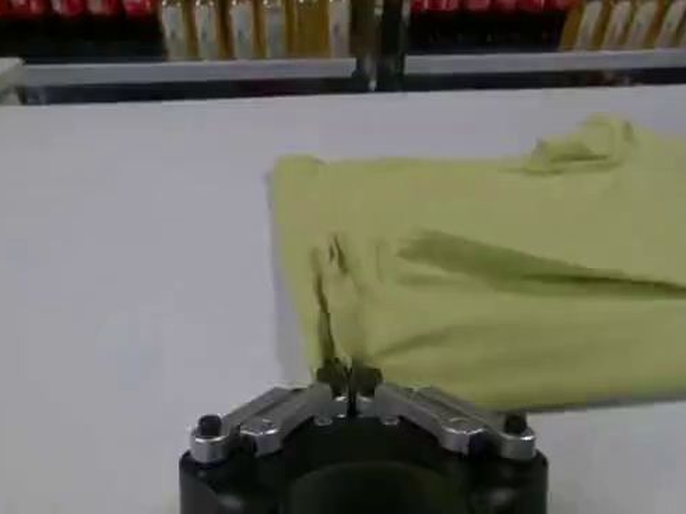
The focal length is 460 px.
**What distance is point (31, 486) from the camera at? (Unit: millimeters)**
171 mm

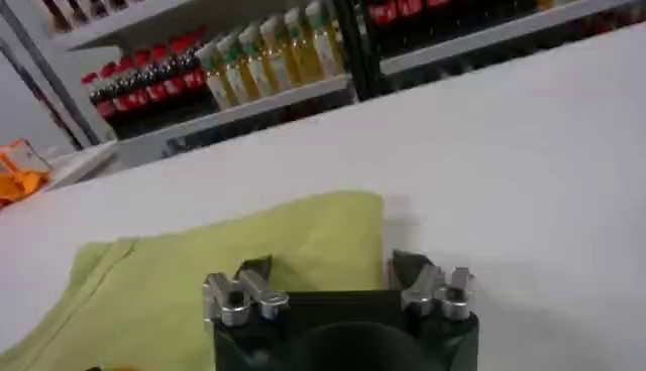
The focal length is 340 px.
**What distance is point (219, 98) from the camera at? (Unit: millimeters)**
1072 mm

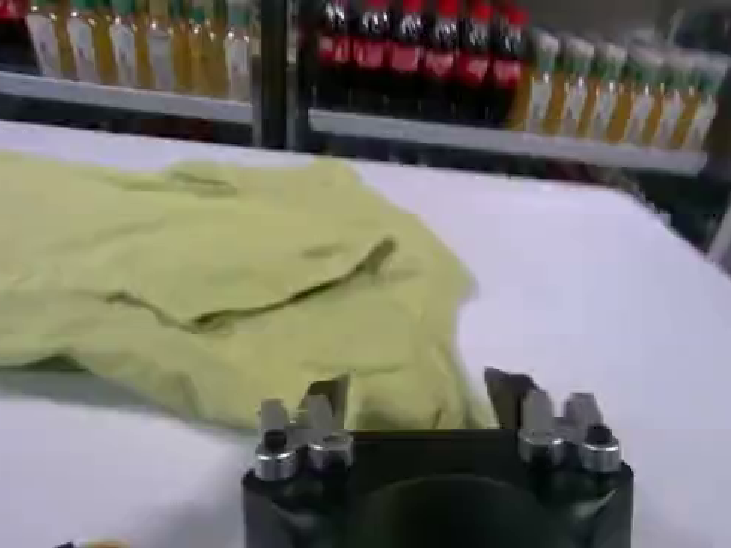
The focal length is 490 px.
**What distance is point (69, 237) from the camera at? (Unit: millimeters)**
364 mm

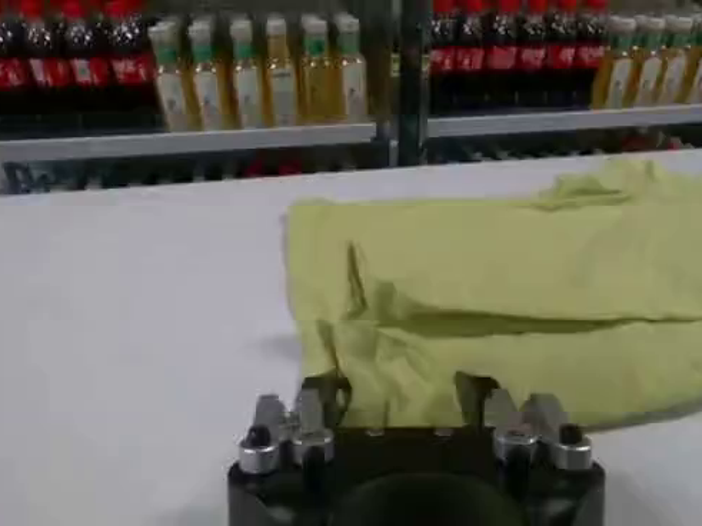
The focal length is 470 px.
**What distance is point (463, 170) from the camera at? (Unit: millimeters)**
530 mm

